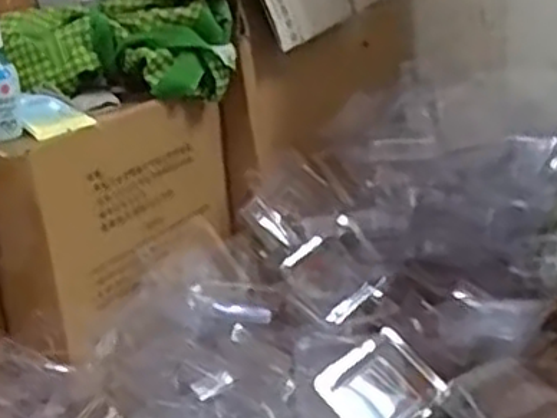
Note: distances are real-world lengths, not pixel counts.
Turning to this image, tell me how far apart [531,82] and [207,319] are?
538 millimetres

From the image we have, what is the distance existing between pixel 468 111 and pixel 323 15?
242mm

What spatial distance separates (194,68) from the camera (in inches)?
33.81

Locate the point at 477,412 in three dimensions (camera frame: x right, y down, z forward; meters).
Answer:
(0.158, 0.165, 0.726)

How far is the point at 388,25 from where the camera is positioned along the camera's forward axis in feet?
3.667

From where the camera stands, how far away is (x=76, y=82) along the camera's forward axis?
2.781 ft

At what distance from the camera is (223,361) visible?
0.755 m

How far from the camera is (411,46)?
1.195 m

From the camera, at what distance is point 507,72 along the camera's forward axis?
110.1 centimetres

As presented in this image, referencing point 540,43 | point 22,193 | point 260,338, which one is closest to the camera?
point 22,193

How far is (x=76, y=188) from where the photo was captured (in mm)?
727

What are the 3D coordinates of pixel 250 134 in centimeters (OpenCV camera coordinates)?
(-3.0, -7.5, 90.0)

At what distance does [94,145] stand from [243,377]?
242 millimetres

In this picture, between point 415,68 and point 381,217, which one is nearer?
point 381,217

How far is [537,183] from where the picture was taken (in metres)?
0.927

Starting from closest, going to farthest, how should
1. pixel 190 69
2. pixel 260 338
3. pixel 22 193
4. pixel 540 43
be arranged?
pixel 22 193 → pixel 260 338 → pixel 190 69 → pixel 540 43

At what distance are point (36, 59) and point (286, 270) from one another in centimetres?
31.7

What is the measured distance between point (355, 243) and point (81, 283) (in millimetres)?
278

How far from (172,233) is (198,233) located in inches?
1.72

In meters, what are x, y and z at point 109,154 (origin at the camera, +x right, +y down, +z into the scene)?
(-0.149, -0.049, 0.763)

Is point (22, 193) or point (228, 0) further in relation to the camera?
point (228, 0)

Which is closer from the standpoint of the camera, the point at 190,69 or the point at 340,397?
the point at 340,397

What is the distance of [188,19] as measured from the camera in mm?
823
